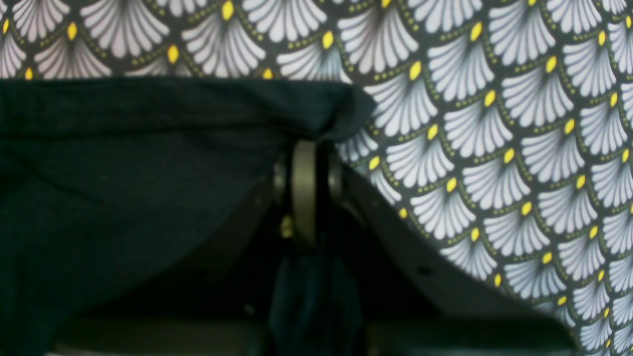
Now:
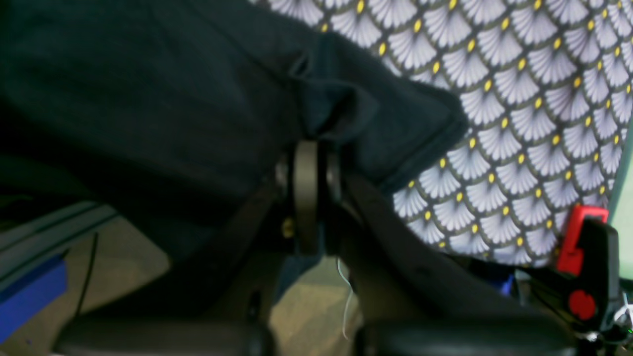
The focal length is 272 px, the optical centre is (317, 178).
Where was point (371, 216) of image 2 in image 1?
on the gripper
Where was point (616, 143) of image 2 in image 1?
out of view
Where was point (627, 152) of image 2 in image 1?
out of view
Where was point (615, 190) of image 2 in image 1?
out of view
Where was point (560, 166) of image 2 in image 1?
out of view
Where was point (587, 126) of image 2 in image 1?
out of view
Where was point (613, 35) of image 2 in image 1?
out of view
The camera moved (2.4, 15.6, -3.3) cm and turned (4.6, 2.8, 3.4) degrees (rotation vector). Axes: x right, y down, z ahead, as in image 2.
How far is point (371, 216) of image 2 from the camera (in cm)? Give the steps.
Match in image 1: it moves with the camera, so can't triangulate
Depth ≈ 7.4 cm
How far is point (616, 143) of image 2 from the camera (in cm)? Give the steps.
Match in image 1: out of view, so can't triangulate
Depth ≈ 20.8 cm
